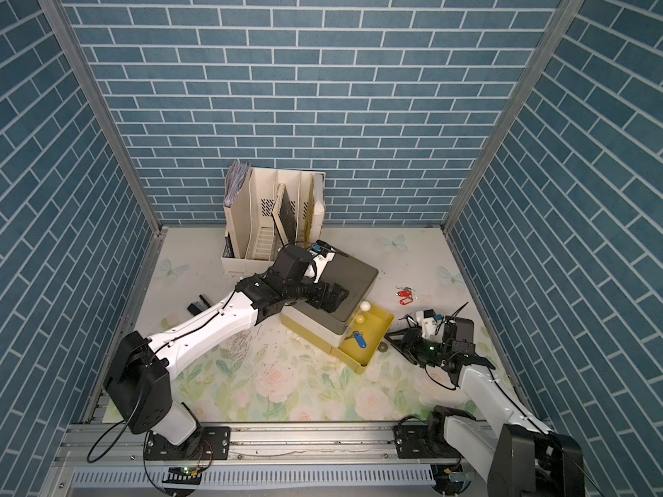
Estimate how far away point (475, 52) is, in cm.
79.8
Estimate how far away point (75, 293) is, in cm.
79.8
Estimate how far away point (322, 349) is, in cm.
90.9
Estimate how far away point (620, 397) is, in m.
0.617
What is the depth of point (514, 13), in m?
0.735
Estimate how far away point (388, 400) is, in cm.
82.5
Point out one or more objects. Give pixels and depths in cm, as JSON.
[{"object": "red key ring keys", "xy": [406, 292], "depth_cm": 104.6}, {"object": "purple paper folder", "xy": [237, 173], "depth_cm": 96.5}, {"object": "white file organizer rack", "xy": [272, 209], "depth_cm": 99.3}]
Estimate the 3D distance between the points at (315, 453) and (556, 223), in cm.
82.5
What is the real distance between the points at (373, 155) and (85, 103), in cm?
87.2
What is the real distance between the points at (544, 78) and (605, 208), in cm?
40.2
